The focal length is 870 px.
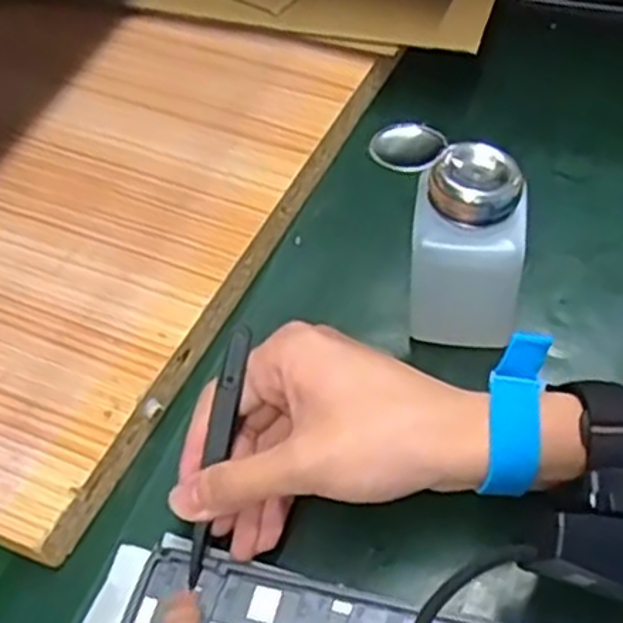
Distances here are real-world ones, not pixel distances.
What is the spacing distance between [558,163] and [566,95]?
0.182 feet

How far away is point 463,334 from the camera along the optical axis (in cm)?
43.0

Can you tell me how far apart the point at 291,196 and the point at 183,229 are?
6.2 centimetres

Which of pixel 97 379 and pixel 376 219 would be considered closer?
pixel 97 379

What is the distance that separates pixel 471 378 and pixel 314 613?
144mm

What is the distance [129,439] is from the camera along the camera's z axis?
412mm

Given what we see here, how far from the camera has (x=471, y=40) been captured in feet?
1.65

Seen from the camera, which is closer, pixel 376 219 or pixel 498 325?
pixel 498 325

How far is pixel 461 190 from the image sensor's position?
0.36m

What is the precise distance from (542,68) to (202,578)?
373 mm

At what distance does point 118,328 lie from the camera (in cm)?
43.8

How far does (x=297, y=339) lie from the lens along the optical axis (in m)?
0.36

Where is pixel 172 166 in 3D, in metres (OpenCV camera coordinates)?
(-0.075, -0.081, 0.498)

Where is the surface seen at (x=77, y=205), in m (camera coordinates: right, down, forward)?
(-0.123, -0.058, 0.490)

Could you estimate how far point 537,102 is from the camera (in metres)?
0.54

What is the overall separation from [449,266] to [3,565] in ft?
0.76

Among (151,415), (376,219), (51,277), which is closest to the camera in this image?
(151,415)

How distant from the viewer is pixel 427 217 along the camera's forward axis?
380 mm

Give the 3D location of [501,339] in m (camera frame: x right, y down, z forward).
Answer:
(0.096, 0.014, 0.428)

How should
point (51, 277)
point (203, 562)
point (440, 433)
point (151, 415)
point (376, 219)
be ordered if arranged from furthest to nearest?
point (376, 219), point (51, 277), point (151, 415), point (203, 562), point (440, 433)

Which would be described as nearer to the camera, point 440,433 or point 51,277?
point 440,433

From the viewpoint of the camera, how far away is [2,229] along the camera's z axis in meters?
0.49

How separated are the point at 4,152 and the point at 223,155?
0.411 feet
